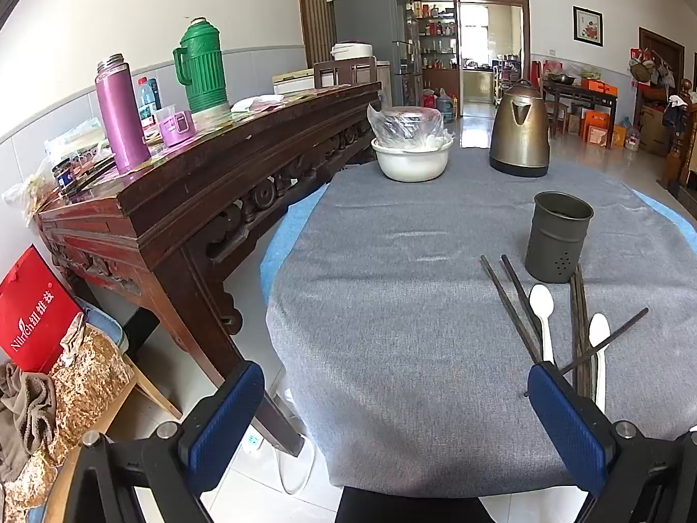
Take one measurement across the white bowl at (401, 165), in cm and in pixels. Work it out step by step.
Real size ≈ 15.0 cm
Edge pixels: (377, 160), (447, 160)
Apparent size = 447 - 377 = 70 px
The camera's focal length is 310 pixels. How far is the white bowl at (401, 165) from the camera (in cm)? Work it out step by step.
Depth = focal length × real size / apparent size = 310 × 15.0 / 70 = 66.4 cm
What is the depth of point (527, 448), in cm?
21.2
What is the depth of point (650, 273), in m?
0.363
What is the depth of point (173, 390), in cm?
90.9
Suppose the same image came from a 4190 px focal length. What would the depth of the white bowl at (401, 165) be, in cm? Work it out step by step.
Depth = focal length × real size / apparent size = 4190 × 15.0 / 70 = 897.9 cm
